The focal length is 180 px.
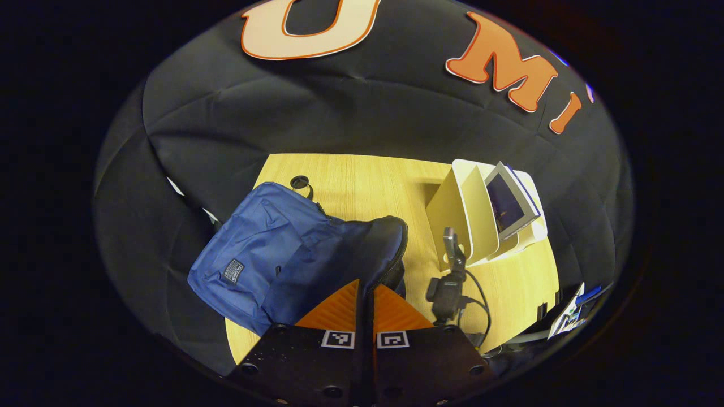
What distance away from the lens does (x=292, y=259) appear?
29.9 cm

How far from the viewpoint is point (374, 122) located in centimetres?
45.2

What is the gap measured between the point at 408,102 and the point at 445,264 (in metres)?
0.47

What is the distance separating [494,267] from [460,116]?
1.710ft

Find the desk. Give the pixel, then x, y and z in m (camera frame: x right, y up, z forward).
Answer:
(367, 180), at (0.023, 0.094, 0.561)

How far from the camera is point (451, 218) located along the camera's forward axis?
1.256 ft

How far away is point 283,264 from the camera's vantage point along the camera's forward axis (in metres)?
0.29

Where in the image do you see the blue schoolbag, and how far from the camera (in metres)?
(272,254), 0.290 metres

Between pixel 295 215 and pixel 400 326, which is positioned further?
pixel 295 215

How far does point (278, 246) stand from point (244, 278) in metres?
0.10

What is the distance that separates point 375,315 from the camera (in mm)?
87

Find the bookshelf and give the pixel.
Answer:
[469, 215]

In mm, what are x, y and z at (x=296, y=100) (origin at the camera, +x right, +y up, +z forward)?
(-162, 302, 361)

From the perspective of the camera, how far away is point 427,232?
47.4 cm

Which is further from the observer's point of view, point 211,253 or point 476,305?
point 476,305

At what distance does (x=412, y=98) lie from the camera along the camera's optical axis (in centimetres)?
36.2

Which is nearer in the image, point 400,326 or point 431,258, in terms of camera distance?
point 400,326

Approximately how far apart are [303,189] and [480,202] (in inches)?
19.41

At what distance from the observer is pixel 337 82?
31.8 cm

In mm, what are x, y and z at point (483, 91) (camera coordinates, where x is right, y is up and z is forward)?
(327, 349, 298)
